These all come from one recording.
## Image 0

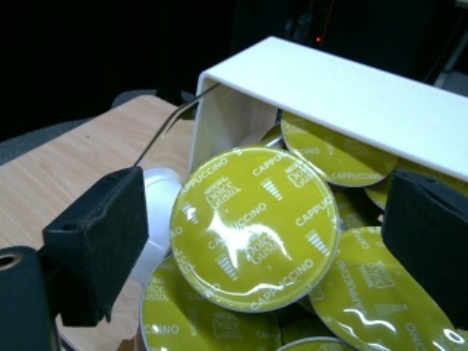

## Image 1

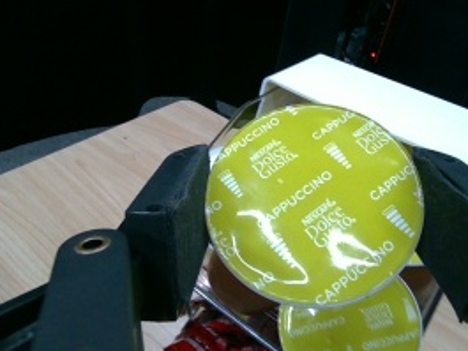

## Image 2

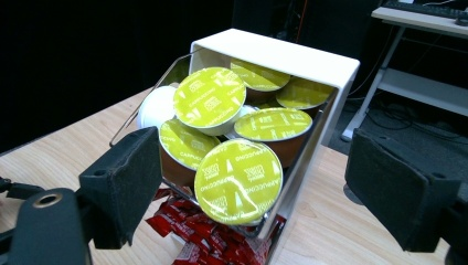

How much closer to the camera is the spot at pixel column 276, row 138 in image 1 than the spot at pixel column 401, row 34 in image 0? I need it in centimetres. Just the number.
118.6
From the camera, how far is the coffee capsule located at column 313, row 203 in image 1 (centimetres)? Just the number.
7.9
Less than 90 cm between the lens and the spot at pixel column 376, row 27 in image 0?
No
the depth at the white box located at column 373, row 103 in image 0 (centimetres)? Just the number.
13.3
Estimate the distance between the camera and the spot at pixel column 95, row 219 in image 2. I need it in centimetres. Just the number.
6.5
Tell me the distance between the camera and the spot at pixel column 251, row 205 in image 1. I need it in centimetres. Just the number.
8.2
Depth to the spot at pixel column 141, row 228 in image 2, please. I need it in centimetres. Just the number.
33.7
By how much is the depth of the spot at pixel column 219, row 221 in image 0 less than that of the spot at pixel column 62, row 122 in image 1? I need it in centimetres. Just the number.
132.6
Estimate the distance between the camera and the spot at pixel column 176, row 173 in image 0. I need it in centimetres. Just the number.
14.4
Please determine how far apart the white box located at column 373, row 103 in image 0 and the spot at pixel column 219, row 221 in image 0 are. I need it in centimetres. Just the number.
8.4
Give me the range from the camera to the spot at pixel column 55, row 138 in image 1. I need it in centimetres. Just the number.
145.4
